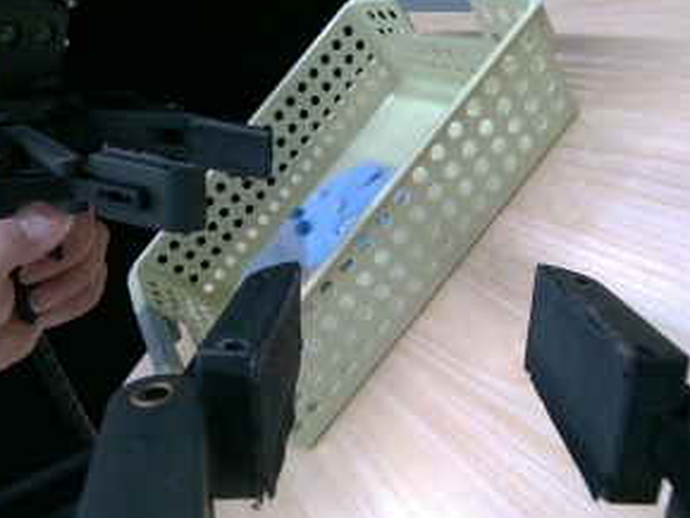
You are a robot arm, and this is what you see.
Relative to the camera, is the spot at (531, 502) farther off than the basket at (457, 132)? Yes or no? No.
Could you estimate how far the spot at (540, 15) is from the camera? 26.5 cm.
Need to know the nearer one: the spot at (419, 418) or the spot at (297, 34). The spot at (419, 418).
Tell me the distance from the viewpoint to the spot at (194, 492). 5.2 cm.
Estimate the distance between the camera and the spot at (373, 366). 30.6 cm.
